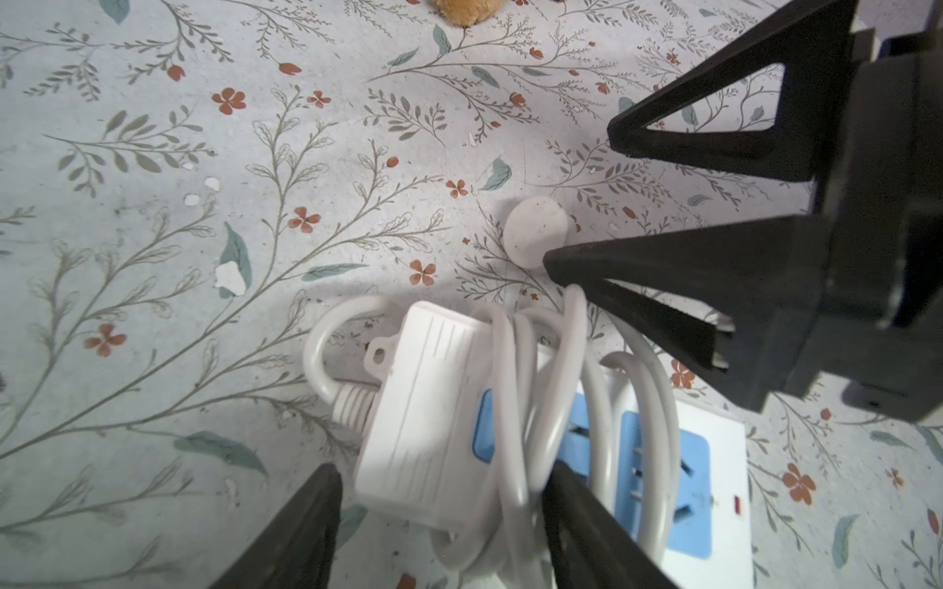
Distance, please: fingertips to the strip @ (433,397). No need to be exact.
0.02 meters
